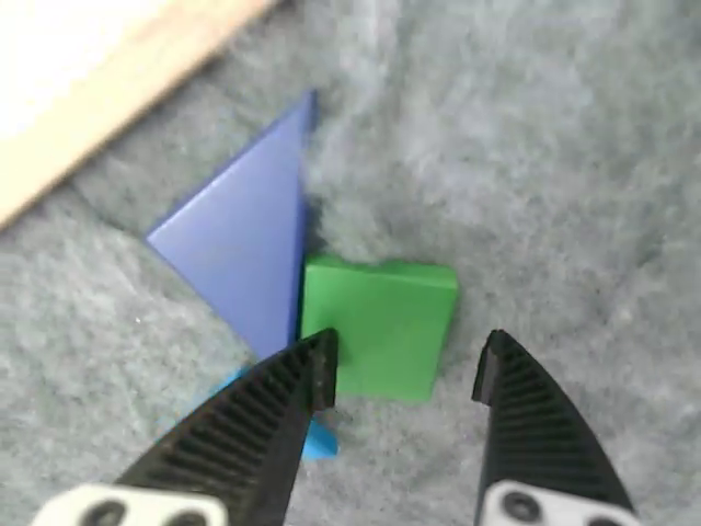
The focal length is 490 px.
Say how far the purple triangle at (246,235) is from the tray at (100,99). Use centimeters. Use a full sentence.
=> Measured point to point, the purple triangle at (246,235) and the tray at (100,99) are 3.8 centimeters apart.
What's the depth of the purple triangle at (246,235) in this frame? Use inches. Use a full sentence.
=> The range from the camera to the purple triangle at (246,235) is 4.2 inches.
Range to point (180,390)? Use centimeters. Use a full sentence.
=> In this image, the depth of point (180,390) is roughly 13.3 centimeters.
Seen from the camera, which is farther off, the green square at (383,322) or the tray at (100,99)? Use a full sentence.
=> Between the tray at (100,99) and the green square at (383,322), the one that lies farther from the camera is the green square.
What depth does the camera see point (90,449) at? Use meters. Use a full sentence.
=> Point (90,449) is at a depth of 0.143 meters.
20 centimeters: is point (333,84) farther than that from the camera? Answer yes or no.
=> no
